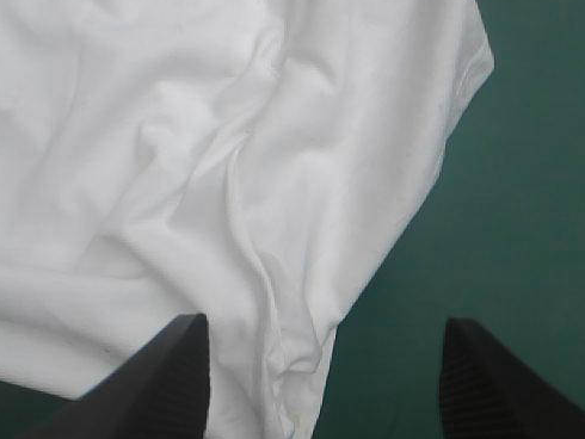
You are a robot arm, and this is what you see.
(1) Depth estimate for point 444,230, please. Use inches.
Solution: ~12 inches
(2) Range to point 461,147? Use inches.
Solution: ~12 inches
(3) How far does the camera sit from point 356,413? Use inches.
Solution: ~12 inches
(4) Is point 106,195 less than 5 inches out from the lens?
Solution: no
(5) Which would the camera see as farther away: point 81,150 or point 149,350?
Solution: point 81,150
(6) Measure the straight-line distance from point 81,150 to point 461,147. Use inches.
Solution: ~8 inches
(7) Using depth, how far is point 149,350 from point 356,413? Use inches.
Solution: ~9 inches
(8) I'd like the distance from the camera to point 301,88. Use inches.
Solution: ~11 inches
